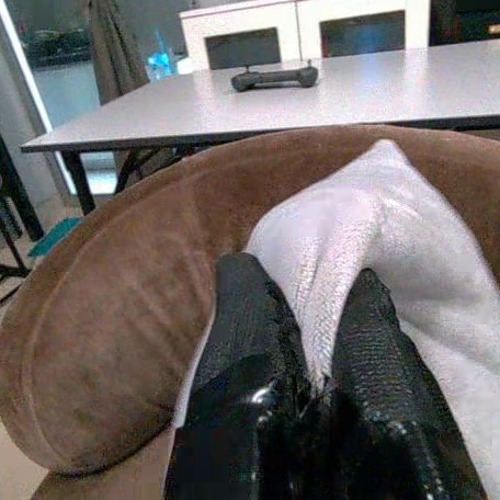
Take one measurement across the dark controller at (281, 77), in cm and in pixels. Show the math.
Actual size: about 20.4 cm
Edges: (230, 80), (318, 75)
Apparent size = sqrt((318 - 230)^2 + (80 - 75)^2) = 88 px
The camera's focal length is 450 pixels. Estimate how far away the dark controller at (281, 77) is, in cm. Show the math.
Distance = focal length * actual size / apparent size = 450 * 20.4 / 88 = 104.3 cm
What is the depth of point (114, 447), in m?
0.61
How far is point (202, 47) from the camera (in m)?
1.41
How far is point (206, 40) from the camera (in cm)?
139.8
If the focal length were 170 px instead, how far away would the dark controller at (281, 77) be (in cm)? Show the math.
Distance = focal length * actual size / apparent size = 170 * 20.4 / 88 = 39.4 cm
